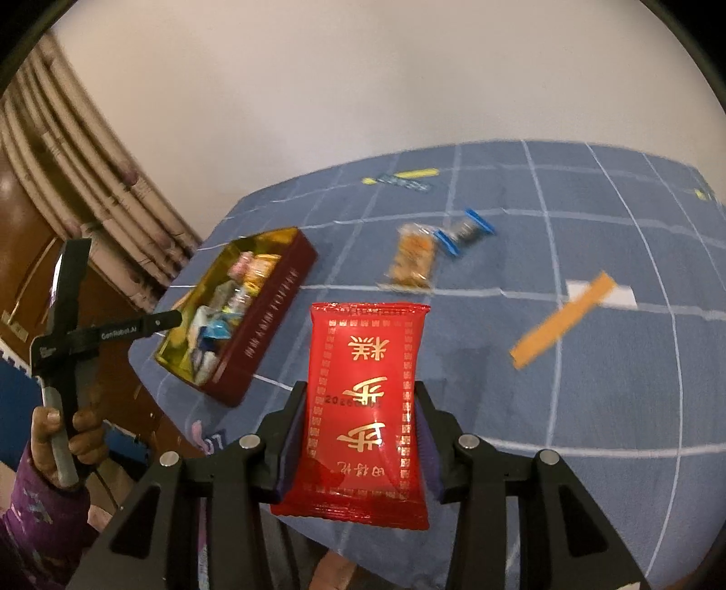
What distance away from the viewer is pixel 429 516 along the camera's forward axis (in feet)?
0.475

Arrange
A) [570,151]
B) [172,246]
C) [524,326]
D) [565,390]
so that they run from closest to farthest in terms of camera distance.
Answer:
[565,390], [524,326], [570,151], [172,246]

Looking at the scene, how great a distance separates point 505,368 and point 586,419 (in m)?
0.078

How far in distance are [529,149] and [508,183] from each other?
5.11 inches

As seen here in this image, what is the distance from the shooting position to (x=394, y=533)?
5.73 inches

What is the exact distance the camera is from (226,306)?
1.198 ft

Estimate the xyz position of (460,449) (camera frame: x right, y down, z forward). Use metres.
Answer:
(0.030, 0.040, 0.072)

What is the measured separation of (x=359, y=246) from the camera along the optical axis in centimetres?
35.0

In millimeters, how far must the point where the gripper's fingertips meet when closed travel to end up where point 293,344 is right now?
178

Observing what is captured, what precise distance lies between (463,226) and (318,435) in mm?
247

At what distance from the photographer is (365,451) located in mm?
98

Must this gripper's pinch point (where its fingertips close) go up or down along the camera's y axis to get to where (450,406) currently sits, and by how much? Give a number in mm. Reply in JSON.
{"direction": "down", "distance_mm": 31}

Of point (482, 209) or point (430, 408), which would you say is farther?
point (482, 209)

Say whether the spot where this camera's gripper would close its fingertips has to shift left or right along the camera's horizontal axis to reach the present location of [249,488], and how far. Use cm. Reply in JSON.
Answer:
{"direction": "left", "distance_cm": 3.0}

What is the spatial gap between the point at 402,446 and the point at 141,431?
5.214 feet

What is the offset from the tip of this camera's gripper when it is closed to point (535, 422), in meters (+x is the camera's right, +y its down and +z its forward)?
(0.120, 0.038, 0.023)

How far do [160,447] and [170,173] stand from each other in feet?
4.120

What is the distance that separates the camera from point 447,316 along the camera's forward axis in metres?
0.236

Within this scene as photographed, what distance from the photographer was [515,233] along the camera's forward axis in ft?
0.839

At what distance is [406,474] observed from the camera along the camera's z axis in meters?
0.092

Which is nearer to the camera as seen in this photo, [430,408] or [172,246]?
[430,408]

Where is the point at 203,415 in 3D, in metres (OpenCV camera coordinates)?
(-0.187, 0.122, 0.284)

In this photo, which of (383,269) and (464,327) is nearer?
(464,327)

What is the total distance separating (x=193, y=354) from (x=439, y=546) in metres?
0.354

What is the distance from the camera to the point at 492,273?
0.241 meters

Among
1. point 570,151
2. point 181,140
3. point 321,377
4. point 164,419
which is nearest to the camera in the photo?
point 321,377

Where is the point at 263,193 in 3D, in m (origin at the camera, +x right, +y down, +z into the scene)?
(-0.263, -0.336, 0.693)
